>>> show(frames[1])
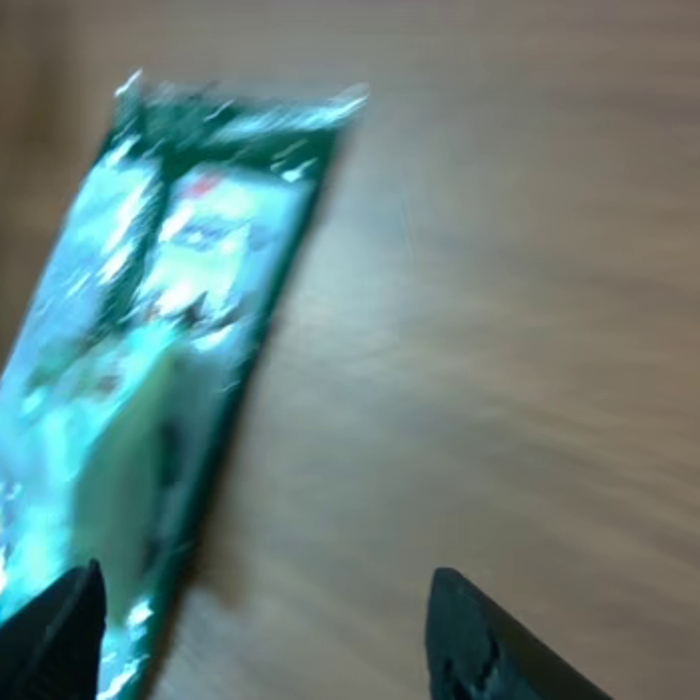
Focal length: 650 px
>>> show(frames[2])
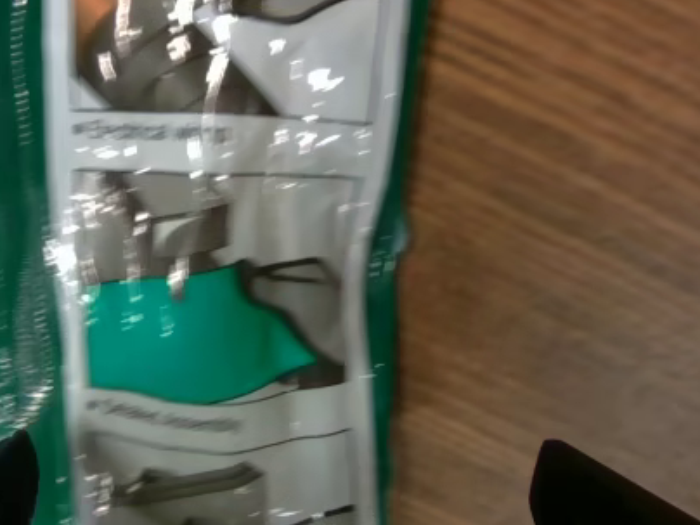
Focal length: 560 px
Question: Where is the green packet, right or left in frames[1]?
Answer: left

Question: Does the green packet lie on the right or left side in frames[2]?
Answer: left

